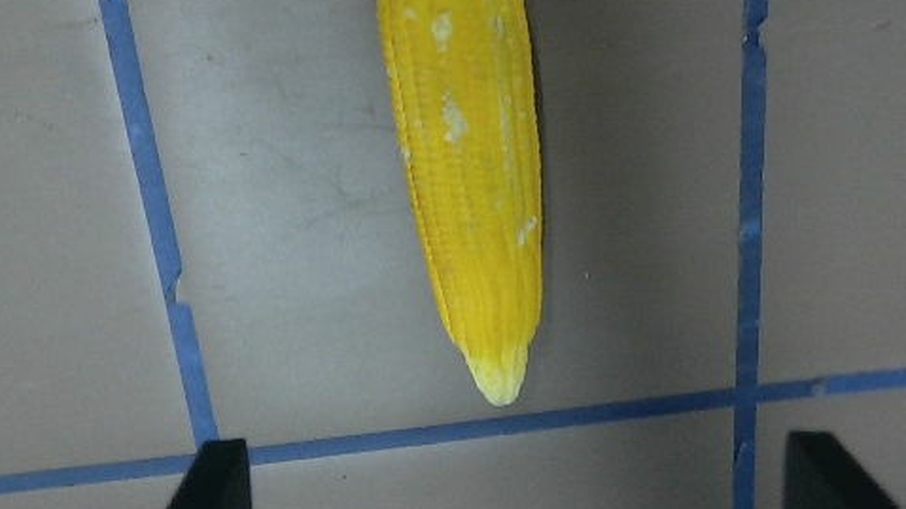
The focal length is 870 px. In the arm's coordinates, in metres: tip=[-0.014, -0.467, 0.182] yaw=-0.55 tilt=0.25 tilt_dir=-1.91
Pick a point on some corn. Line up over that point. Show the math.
Corn: pixel (451, 6)
Where the gripper would land: (454, 162)
Error right in the picture ≈ 0.000 m
Error up in the picture ≈ 0.054 m
Picture right, in the arm's axes = (cos(yaw), sin(yaw)) = (cos(-0.55), sin(-0.55)) = (0.853, -0.523)
Picture up, in the arm's axes = (-sin(yaw), cos(yaw)) = (0.523, 0.853)
Move = error right × picture right + error up × picture up = 0.000 × (0.853, -0.523) + 0.054 × (0.523, 0.853) = (0.028, 0.046) m
New position = tip + move = (-0.014, -0.467) + (0.028, 0.046) = (0.014, -0.421) m
Distance to move = √(0.028² + 0.046²) = 0.054 m
Lined up already (within 0.02 m)? 0.054 ≥ 0.02, so no
